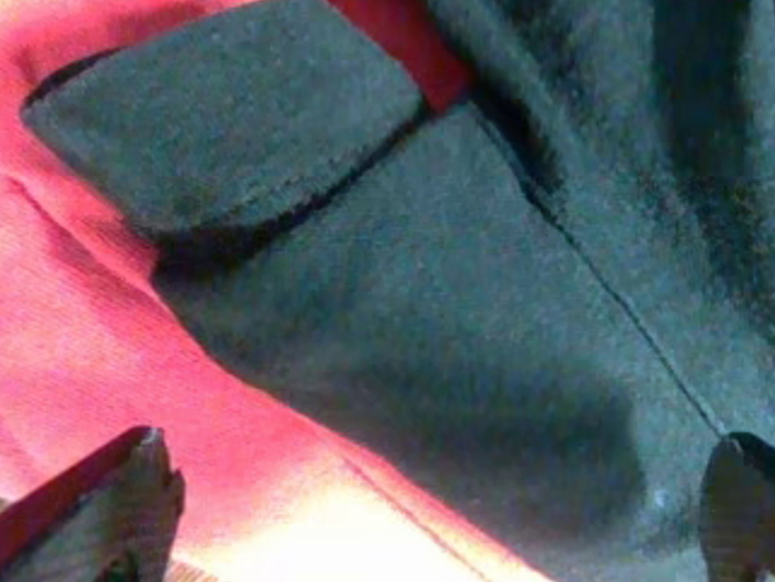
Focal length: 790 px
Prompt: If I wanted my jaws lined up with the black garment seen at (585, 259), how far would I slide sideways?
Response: Right by 2.1 centimeters

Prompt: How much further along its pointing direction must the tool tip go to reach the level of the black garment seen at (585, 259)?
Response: 2.4 centimeters

